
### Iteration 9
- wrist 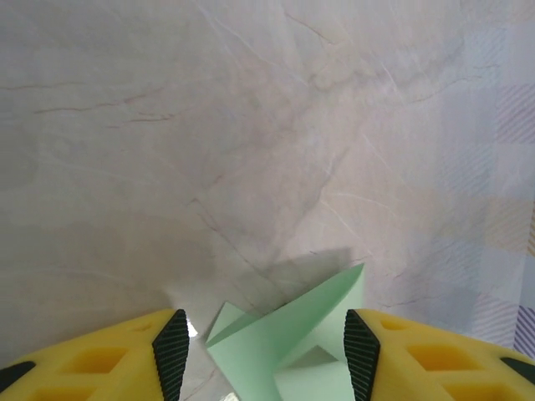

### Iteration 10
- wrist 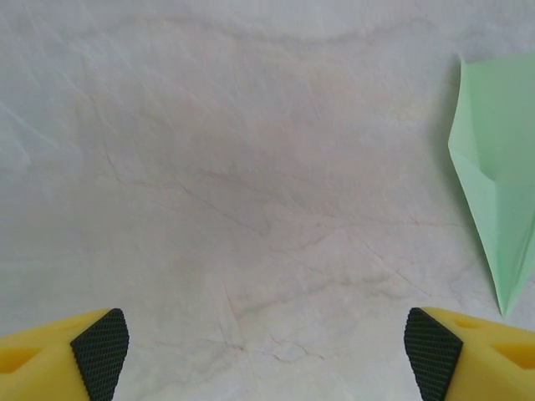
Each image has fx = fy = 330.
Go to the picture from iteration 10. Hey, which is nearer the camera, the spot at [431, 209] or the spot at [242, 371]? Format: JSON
{"value": "spot at [242, 371]"}
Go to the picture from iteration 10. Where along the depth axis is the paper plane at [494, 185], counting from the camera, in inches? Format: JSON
{"value_in": 10.2}
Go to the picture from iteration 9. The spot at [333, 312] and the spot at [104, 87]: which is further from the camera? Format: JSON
{"value": "spot at [333, 312]"}
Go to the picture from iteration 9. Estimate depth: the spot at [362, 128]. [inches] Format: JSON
{"value_in": 5.7}
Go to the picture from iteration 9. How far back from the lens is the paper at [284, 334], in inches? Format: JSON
{"value_in": 4.7}
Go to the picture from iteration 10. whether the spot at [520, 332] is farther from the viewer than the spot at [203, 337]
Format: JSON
{"value": false}
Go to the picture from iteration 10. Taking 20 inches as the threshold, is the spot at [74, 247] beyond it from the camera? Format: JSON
{"value": false}
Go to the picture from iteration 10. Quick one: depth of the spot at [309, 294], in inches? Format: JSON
{"value_in": 8.1}
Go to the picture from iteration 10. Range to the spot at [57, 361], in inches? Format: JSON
{"value_in": 2.5}
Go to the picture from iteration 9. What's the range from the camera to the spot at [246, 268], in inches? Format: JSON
{"value_in": 4.4}
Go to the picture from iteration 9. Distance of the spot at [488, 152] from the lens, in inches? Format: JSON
{"value_in": 10.9}
